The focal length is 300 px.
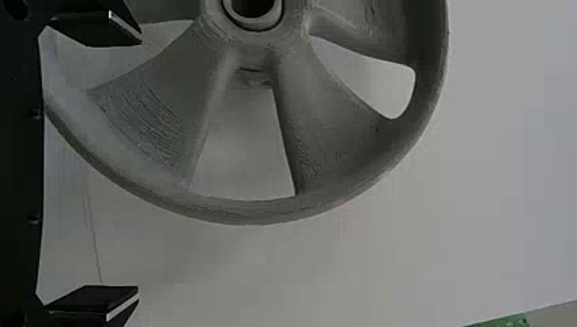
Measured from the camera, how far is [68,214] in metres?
0.290

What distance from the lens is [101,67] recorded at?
0.299 metres

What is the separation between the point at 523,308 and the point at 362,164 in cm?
24.9

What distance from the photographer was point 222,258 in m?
0.289

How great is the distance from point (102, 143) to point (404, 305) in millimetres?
293

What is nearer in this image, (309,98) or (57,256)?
(309,98)

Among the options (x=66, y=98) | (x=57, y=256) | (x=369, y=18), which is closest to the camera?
(x=66, y=98)

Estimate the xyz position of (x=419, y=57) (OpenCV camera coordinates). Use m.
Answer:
(0.099, -0.083, 0.224)

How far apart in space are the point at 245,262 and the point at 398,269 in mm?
151

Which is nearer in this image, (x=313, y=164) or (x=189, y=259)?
(x=313, y=164)

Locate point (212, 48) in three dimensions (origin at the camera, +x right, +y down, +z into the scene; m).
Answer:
(-0.050, -0.076, 0.190)

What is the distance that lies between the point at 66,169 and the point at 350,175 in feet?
0.929

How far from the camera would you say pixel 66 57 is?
11.76 inches

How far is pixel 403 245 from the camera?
11.50 inches

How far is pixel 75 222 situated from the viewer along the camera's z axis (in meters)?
0.290

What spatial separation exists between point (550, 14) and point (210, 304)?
0.464 meters

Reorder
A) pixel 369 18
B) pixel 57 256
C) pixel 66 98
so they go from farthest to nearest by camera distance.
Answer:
1. pixel 57 256
2. pixel 369 18
3. pixel 66 98

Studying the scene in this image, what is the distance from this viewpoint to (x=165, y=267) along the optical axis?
0.287 metres

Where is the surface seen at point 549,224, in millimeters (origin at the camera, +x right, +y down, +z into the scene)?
(265, 59, 297)

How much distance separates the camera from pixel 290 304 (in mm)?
286

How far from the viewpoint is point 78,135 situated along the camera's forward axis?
161 millimetres

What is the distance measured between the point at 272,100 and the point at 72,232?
23.9cm
